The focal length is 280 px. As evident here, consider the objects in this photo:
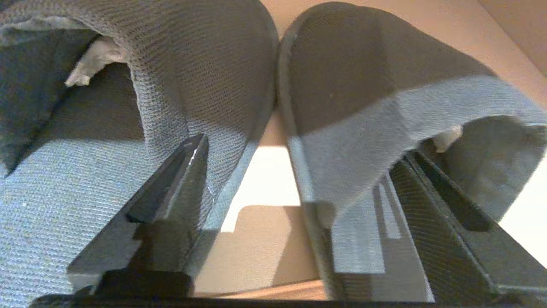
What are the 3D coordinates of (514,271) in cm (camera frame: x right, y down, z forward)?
(5.5, 2.6, 6.3)

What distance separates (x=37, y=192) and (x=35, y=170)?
0.49 inches

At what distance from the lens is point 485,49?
301 mm

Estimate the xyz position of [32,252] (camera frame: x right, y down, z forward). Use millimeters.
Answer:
(-107, 42, 122)

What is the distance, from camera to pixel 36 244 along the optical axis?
123mm

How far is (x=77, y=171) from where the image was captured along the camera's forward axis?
141 mm

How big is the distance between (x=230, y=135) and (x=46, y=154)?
0.316ft

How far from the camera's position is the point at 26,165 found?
0.137m

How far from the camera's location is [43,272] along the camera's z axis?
119 millimetres

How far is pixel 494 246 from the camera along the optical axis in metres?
0.068

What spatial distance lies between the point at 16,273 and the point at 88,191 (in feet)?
0.137

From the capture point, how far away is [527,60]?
30.3 centimetres

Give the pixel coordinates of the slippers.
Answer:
(341,85)

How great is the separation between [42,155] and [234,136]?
3.91 inches

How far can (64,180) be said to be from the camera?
13.8cm

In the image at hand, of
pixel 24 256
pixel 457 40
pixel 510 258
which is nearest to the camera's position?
pixel 510 258

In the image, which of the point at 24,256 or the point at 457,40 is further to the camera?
the point at 457,40

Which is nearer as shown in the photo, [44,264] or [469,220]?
[469,220]
